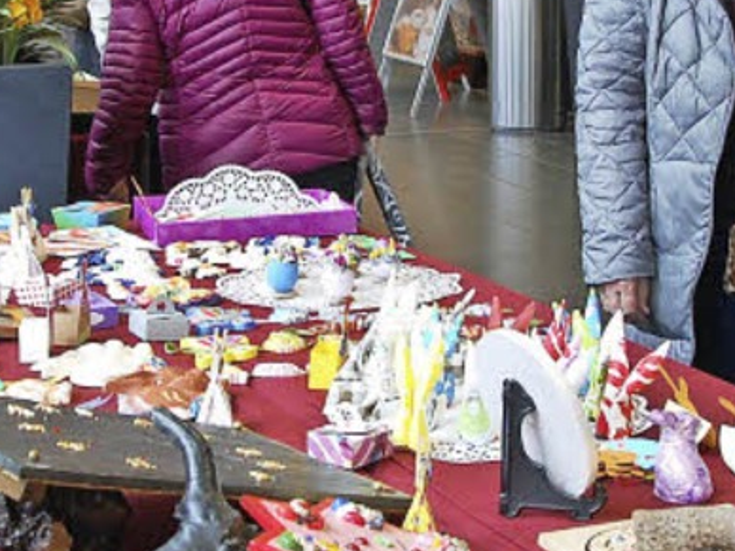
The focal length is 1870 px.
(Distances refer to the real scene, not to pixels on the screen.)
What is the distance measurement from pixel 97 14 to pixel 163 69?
1638 millimetres

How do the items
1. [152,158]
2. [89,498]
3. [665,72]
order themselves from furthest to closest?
1. [152,158]
2. [665,72]
3. [89,498]

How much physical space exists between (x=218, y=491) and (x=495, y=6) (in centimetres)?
793

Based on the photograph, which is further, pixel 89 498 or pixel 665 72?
pixel 665 72

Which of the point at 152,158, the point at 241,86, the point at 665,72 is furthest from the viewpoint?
the point at 152,158

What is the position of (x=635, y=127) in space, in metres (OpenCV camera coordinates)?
(0.40, -0.22, 2.80)

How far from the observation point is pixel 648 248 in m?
2.80

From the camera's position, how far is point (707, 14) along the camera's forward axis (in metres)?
2.70

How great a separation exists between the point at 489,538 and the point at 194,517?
357 millimetres

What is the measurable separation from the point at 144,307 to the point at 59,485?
890 mm

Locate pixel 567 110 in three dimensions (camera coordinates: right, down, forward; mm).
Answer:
(1033, -854, 9659)

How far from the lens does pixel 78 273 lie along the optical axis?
245 centimetres

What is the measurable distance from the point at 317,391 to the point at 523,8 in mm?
7162

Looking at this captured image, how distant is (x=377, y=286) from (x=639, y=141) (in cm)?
54

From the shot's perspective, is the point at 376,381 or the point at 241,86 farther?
the point at 241,86

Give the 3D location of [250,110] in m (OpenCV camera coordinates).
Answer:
(-0.23, -0.32, 3.64)

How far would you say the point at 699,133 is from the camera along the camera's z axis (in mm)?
2729

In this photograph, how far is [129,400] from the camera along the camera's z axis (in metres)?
2.00

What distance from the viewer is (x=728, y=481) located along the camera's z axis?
1779 millimetres

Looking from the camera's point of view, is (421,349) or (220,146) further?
(220,146)

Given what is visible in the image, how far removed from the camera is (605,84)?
280cm

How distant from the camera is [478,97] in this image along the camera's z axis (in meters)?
10.4

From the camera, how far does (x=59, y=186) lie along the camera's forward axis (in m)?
3.13
